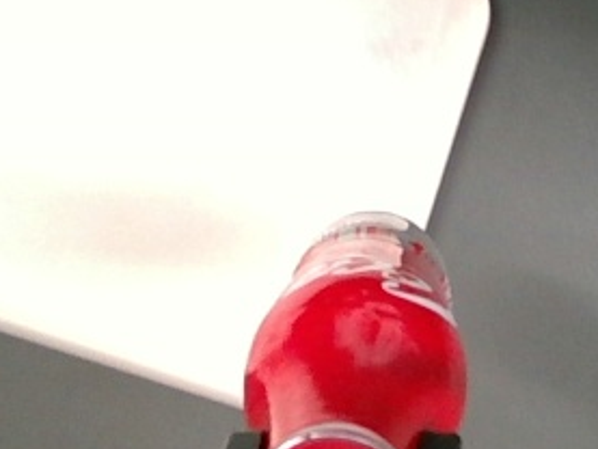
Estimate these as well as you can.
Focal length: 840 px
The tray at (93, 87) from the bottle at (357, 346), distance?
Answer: Somewhere around 343 mm.
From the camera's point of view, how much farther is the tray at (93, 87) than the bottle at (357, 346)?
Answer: Roughly 305 mm.
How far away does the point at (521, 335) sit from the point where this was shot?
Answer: Somewhere near 452 mm.
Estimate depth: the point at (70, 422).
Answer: The depth is 496 mm.
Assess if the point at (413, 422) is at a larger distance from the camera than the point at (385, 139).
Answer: no
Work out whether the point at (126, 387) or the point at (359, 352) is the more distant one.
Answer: The point at (126, 387), I'd say.
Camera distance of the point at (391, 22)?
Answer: Looks like 437 mm.
